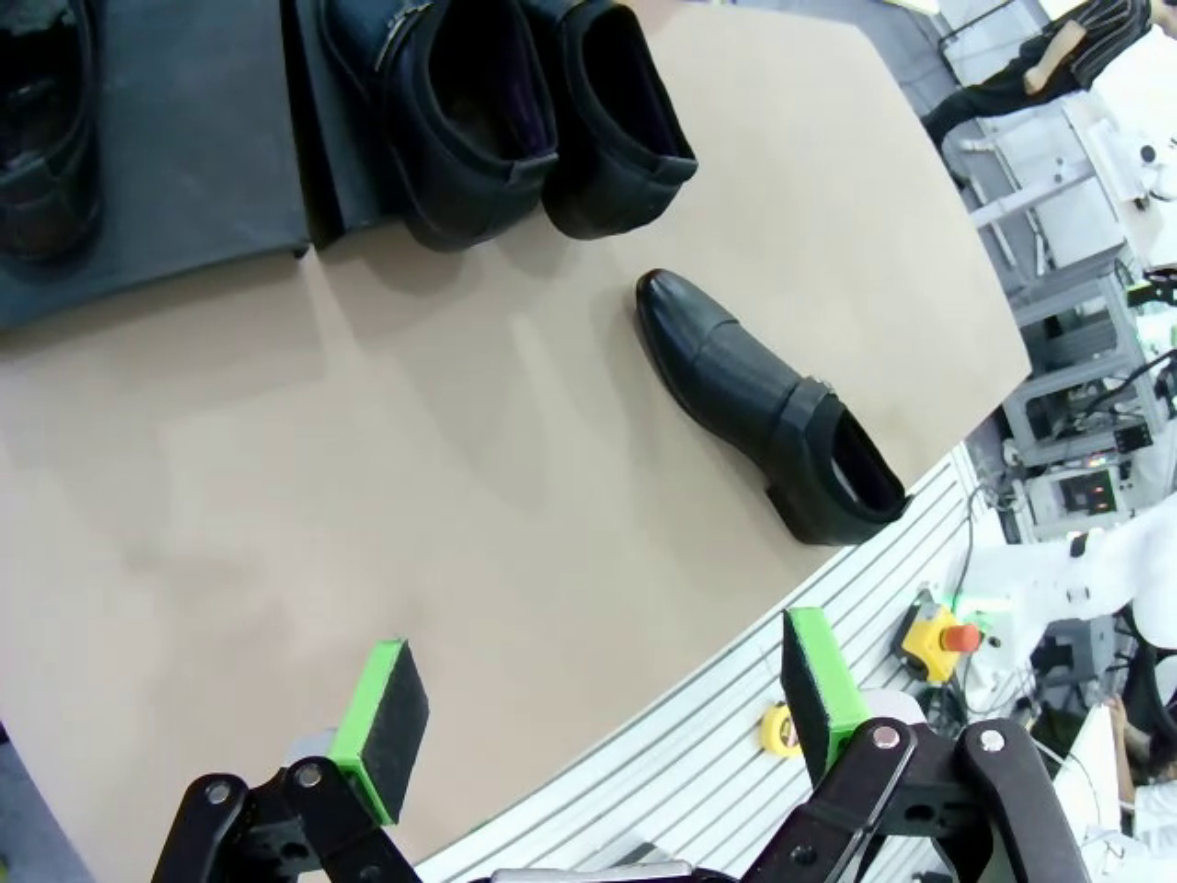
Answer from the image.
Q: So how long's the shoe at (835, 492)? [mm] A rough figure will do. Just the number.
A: 261
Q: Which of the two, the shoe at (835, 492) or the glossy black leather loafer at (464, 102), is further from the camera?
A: shoe
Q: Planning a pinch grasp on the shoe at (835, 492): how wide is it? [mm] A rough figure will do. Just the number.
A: 75
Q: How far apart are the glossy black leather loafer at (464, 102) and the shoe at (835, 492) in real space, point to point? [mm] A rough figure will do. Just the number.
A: 361
